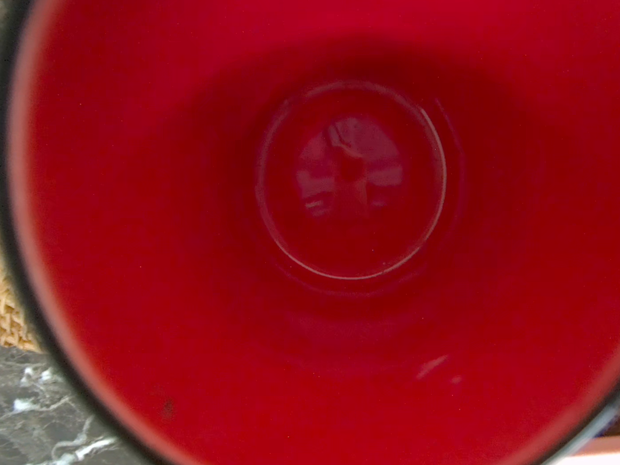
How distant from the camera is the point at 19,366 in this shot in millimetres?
161

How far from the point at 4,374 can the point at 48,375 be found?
0.064 feet

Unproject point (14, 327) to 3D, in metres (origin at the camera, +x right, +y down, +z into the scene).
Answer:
(-0.127, 0.038, 0.152)

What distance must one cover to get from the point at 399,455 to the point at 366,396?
0.54 inches

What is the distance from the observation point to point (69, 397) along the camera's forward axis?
0.532 feet

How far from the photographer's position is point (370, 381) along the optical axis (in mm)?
66

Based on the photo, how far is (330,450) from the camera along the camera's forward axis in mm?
53

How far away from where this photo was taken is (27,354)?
160 millimetres

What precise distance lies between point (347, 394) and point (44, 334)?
0.164 ft

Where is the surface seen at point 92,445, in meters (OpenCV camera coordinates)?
(-0.104, 0.097, 0.166)

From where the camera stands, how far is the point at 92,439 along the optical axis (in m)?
0.17

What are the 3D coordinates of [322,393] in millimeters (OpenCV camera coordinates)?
(3, 31, 64)

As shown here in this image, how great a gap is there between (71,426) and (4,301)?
0.06m

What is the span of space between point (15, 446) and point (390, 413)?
0.20 metres

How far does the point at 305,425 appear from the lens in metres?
0.06

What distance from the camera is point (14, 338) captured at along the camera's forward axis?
0.15 metres

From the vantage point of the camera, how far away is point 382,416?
0.06m
